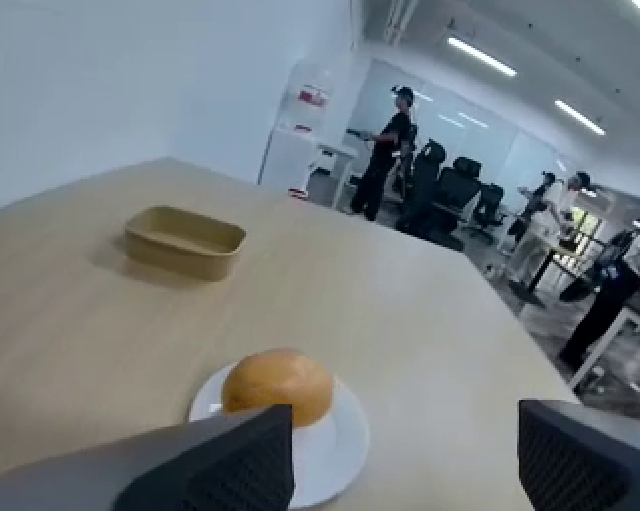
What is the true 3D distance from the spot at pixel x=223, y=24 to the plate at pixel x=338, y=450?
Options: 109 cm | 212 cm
109 cm

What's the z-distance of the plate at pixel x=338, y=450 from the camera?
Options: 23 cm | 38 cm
23 cm

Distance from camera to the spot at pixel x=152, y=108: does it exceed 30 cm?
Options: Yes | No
Yes

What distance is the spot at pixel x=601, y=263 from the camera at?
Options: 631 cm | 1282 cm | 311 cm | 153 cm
153 cm

